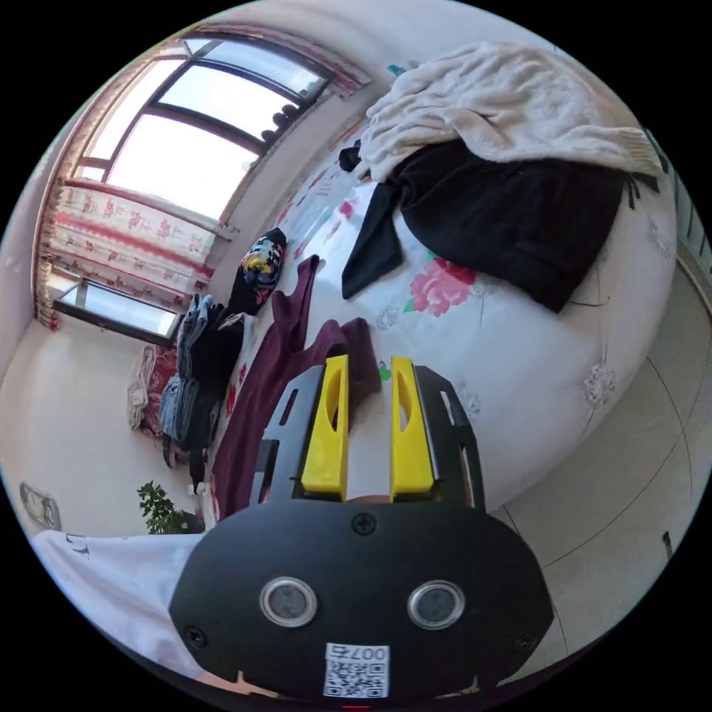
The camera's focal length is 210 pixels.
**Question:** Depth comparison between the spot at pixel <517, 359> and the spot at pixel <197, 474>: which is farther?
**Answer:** The spot at pixel <197, 474>.

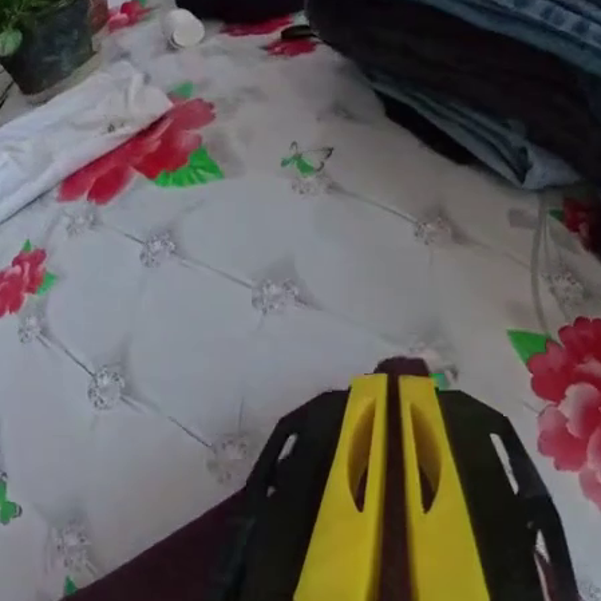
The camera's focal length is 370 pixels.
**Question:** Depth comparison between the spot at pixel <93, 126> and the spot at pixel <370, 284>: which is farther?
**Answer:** The spot at pixel <93, 126>.

